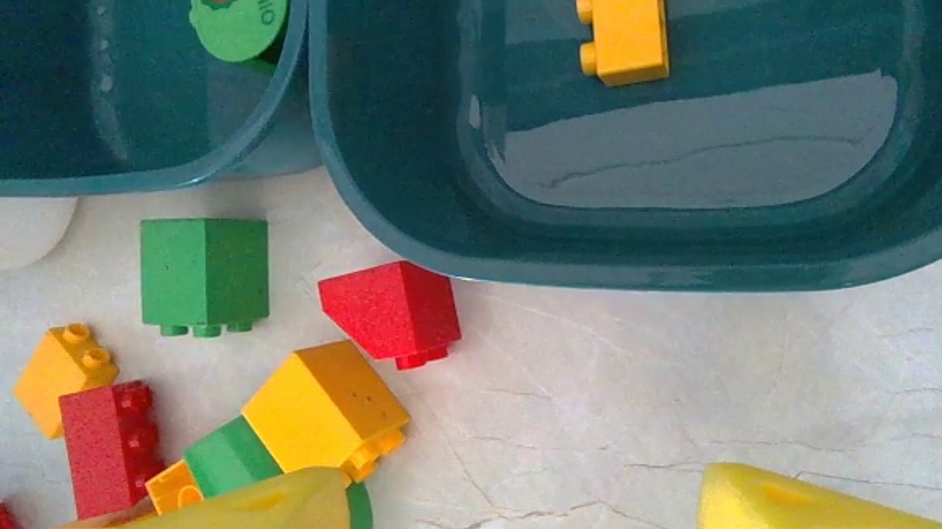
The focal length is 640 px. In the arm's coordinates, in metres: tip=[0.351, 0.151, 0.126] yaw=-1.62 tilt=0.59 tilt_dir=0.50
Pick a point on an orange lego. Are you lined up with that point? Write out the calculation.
Orange lego: at (627, 18)
Where the gripper would land: (639, 382)
Offset right in the image ≈ 0.002 m
Offset up in the image ≈ 0.107 m
Image right, in the arm's axes = (cos(yaw), sin(yaw)) = (cos(-1.62), sin(-1.62)) = (-0.049, -0.999)
Image up, in the arm's axes = (-sin(yaw), cos(yaw)) = (0.999, -0.049)
Move = offset right × image right + offset up × image up = 0.002 × (-0.049, -0.999) + 0.107 × (0.999, -0.049) = (0.107, -0.007) m
Goal = tip + move = (0.351, 0.151) + (0.107, -0.007) = (0.458, 0.144) m
Length of the move = √(0.107² + (-0.007)²) = 0.107 m
Lined up (within 0.02 m)? 0.107 ≥ 0.02, so no
